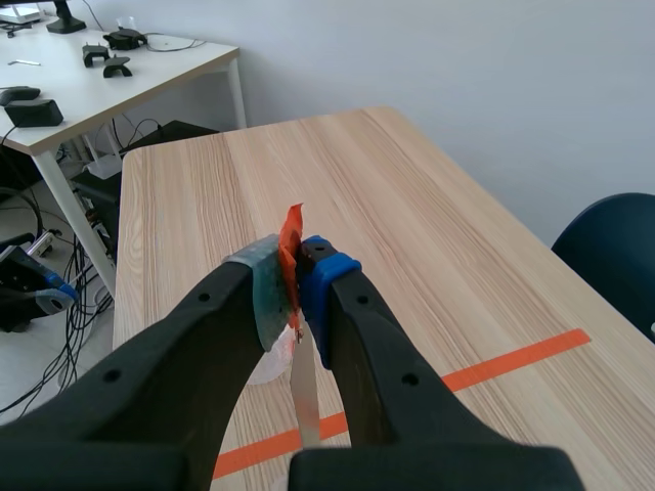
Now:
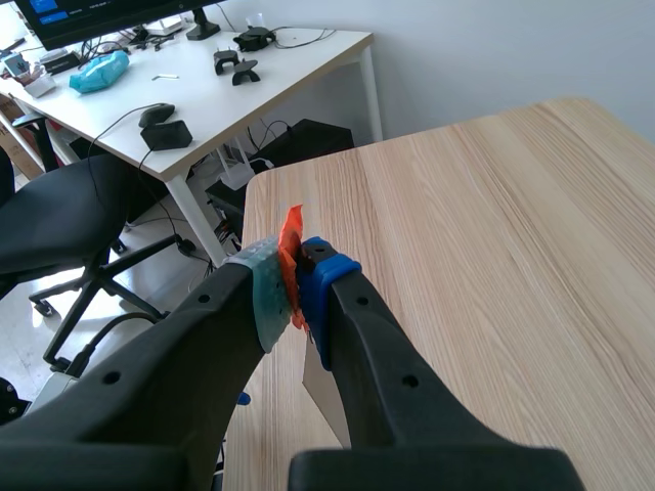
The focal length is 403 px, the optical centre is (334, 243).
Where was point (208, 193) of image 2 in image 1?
[74, 182]
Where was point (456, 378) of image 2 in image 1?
hidden
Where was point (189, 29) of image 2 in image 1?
[50, 21]
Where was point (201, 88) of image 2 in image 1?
[67, 77]
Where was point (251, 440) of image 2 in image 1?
[134, 330]
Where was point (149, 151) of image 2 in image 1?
[14, 128]
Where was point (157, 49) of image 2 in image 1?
[10, 36]
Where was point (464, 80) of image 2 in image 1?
[315, 94]
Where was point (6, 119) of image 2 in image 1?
out of view
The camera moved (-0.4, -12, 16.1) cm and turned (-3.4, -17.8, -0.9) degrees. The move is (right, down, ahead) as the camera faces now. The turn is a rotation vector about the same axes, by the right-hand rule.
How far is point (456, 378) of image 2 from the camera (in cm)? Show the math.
Match in image 1: hidden, so can't triangulate
Estimated depth ≈ 38.8 cm
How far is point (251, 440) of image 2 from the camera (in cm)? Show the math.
Match in image 1: (134, 330)
Lens distortion: small
Corrected for the turn = (134, 330) rotated by (3.4, 17.8, 0.9) degrees = (273, 296)
Disparity in y = 296 - 440 = -144 px
Pixels from centre = 296 - 243 = 53 px
Depth = (focal length · move down - pixels from centre · move ahead) / disparity = (403 · (-12) - 53 · 16.1) / (-144) = (-4836 - 853.3) / (-144) = -5689.3 / (-144) = 39.5 cm
